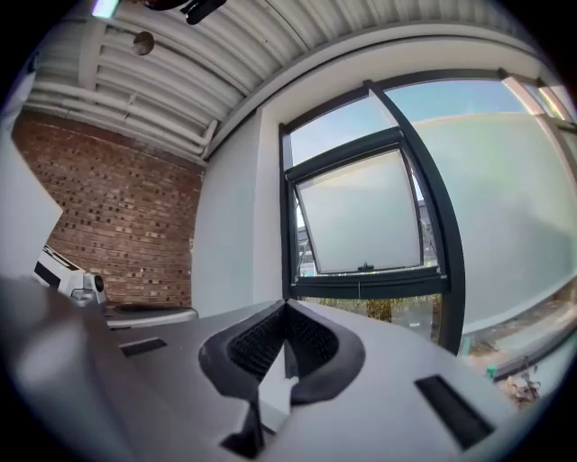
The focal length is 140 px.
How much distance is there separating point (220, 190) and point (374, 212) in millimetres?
1274

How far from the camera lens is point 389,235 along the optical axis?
2.664 feet

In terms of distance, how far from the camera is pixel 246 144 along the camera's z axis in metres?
1.02

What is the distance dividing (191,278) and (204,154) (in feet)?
4.83

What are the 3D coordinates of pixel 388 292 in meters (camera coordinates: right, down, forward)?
(0.483, 0.293, 0.540)

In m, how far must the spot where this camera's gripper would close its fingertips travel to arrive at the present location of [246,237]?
0.70

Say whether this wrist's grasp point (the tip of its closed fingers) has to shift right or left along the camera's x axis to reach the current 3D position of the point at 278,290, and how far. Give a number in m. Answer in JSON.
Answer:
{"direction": "left", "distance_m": 0.056}

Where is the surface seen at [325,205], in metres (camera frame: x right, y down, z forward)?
(0.286, -0.209, 1.025)

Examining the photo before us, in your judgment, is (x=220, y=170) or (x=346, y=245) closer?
(x=346, y=245)

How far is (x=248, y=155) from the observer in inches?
37.47

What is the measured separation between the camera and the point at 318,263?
3.759 ft

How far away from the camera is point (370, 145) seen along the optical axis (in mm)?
674

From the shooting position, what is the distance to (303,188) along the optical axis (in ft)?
3.57

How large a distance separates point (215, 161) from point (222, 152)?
14.5 centimetres

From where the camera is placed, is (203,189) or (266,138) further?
(203,189)

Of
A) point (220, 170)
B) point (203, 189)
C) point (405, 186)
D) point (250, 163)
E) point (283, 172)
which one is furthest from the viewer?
point (203, 189)

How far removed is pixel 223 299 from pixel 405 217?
1.34m

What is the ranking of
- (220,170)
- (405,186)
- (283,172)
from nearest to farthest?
(405,186)
(283,172)
(220,170)

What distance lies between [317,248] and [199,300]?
1.21 m

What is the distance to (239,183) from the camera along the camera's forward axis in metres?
0.94

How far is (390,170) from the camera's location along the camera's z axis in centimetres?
72.3

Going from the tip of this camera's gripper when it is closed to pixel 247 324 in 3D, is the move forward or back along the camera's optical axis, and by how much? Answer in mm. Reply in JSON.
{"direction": "back", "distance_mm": 33}

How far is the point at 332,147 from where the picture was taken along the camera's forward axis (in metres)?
0.94

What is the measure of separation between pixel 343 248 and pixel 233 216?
85.7 centimetres

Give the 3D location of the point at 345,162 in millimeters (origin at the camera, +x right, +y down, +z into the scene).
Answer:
(386, -466, 817)

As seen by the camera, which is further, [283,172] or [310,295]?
[283,172]

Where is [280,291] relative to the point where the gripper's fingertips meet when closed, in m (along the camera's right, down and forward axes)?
(-0.040, 0.332, 0.730)
